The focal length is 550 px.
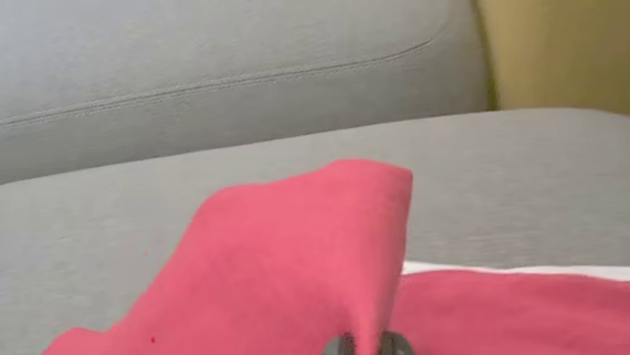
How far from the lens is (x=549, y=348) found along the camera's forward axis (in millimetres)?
187

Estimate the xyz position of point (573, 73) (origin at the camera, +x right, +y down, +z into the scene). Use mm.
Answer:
(201, -81, 438)

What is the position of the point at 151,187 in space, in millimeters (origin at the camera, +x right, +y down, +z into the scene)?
(-109, 8, 383)

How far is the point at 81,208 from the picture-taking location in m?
0.374

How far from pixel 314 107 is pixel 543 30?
19.4 cm

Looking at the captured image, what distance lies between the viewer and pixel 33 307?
30.2cm

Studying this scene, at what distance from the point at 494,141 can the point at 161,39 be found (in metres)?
0.326

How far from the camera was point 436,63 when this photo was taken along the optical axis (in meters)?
0.503

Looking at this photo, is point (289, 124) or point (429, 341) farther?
point (289, 124)

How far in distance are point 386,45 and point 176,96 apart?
7.41 inches

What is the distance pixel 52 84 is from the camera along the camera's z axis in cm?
54.6

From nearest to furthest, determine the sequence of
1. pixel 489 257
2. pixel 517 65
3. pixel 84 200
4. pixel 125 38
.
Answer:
1. pixel 489 257
2. pixel 84 200
3. pixel 517 65
4. pixel 125 38

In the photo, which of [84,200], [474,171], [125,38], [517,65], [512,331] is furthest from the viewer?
[125,38]

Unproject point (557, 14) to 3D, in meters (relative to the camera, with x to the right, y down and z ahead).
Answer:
(0.179, -0.118, 0.423)

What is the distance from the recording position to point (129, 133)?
20.67 inches

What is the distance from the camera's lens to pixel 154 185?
385mm

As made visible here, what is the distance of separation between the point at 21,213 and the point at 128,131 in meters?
0.160

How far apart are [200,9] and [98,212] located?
26.4cm

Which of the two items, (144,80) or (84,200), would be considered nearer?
(84,200)

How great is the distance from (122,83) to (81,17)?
0.110 meters

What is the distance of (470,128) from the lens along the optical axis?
1.256 feet

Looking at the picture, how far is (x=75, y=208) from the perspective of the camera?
37.6 centimetres
